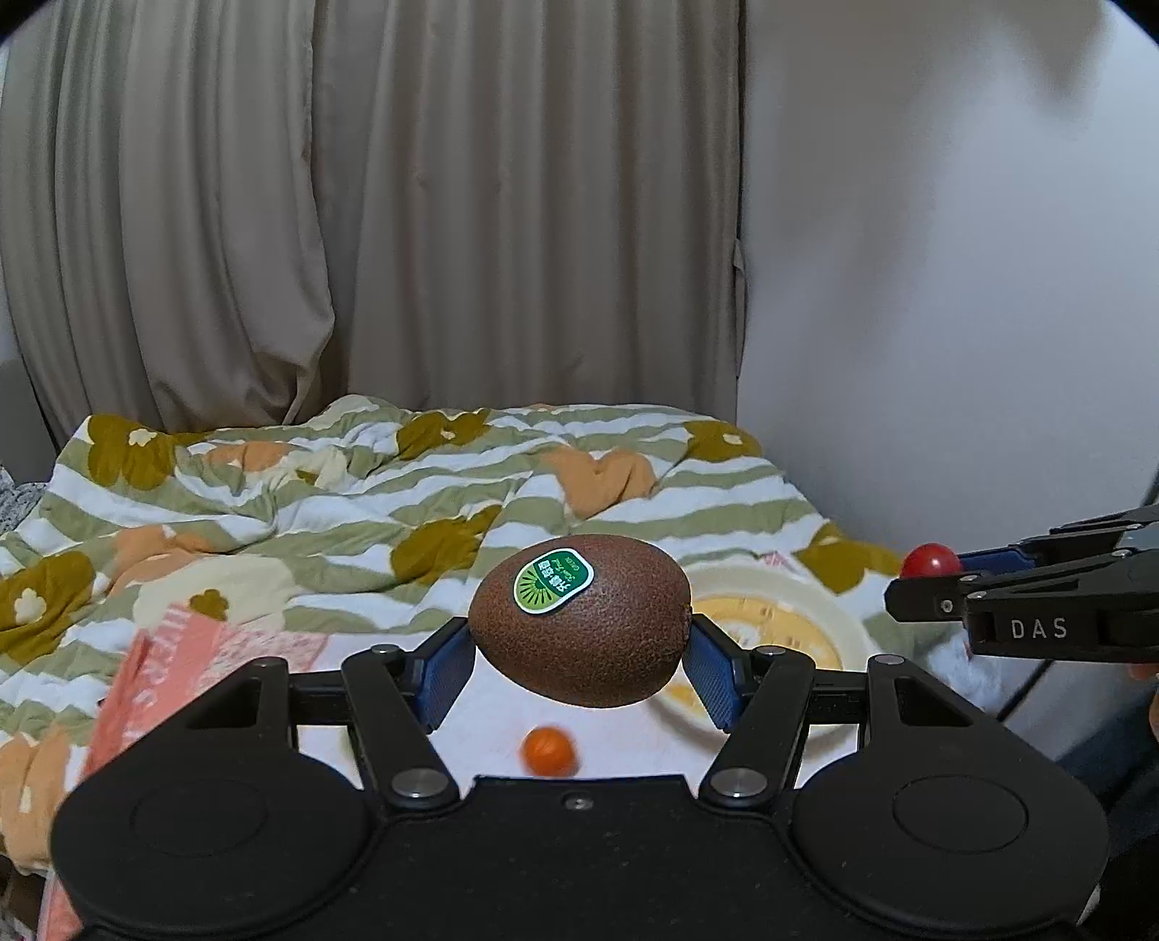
- Rebuilding this photo as paper cutout layers, should the cherry tomato near column 549, row 753 be placed behind the kiwi?
= yes
- Subtracting the camera distance of the kiwi from that of the cherry tomato near column 549, row 753, is the result negative or positive?
= positive
